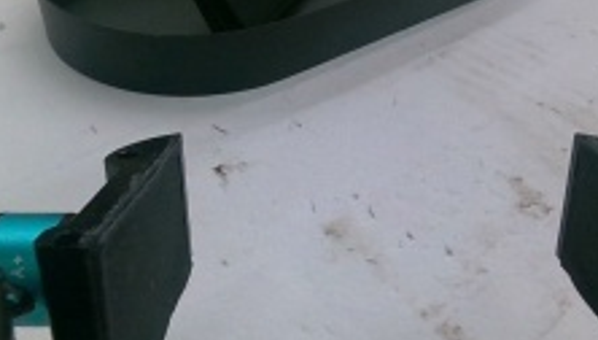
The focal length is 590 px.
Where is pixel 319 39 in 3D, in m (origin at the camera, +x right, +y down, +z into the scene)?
(0.009, -0.060, 0.268)

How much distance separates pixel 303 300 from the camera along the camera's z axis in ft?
0.600

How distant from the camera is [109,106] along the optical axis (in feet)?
0.828

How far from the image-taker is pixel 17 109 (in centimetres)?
25.0

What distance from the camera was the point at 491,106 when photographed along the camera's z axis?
0.260 metres

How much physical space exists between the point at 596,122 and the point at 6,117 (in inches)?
9.96

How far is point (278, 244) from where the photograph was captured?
0.655 ft

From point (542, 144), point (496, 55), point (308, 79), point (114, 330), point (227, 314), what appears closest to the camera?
point (114, 330)

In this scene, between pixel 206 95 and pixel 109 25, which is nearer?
pixel 206 95

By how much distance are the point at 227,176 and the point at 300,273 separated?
0.172 feet

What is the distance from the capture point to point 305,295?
0.185 meters

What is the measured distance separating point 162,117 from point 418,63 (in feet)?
0.410

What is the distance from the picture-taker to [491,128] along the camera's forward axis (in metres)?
0.248

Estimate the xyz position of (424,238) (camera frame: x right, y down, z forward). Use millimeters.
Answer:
(44, 24, 203)

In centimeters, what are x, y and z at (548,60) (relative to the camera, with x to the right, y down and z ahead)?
(12.6, -5.5, 29.0)

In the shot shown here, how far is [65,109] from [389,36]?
16.0 cm

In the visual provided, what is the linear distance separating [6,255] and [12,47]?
0.239 meters

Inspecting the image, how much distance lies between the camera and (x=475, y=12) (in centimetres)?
32.5

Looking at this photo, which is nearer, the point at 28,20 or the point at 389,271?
the point at 389,271

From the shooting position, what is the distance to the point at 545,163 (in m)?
0.233

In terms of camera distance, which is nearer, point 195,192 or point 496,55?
point 195,192

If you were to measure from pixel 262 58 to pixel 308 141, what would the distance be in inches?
1.76

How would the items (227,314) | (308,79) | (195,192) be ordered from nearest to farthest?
(227,314)
(195,192)
(308,79)
